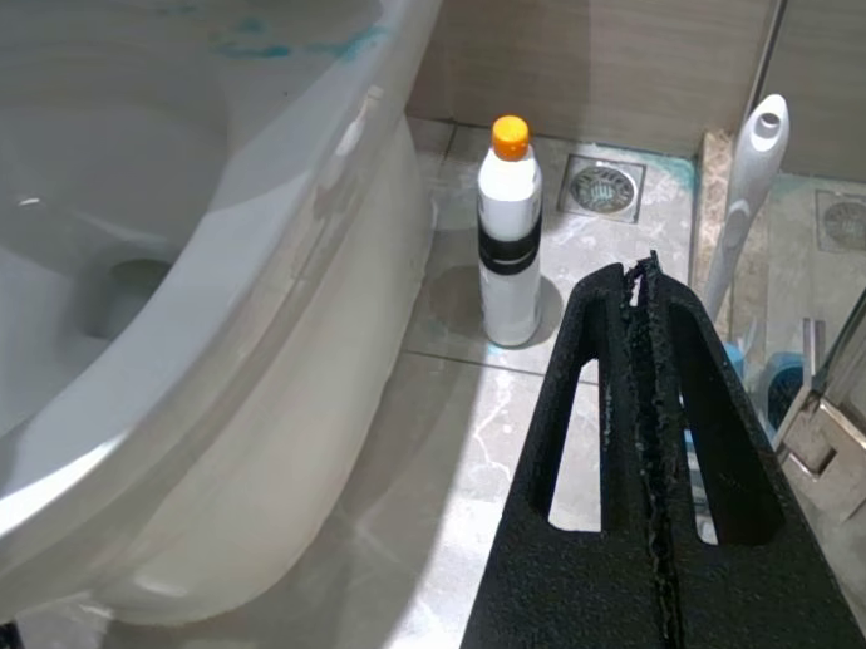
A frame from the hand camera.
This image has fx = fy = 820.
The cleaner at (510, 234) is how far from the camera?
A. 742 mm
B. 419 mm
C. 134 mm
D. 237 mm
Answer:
A. 742 mm
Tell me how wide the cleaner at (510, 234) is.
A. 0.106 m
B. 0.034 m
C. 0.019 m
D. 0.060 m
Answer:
D. 0.060 m
